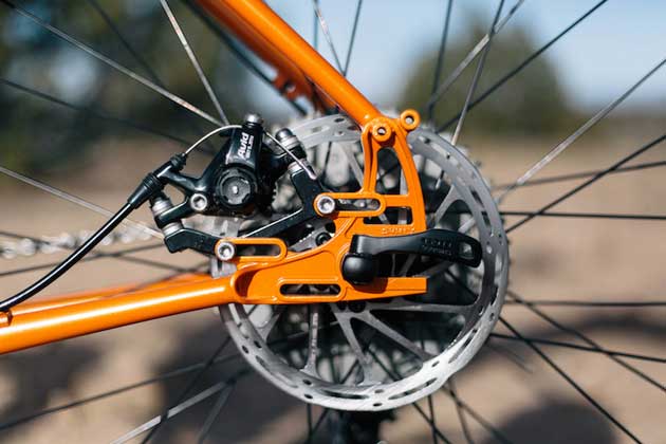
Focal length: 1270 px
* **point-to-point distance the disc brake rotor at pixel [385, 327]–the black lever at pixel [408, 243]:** 5.8 cm
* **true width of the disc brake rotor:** 15.5 cm
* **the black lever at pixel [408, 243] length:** 7.1 cm
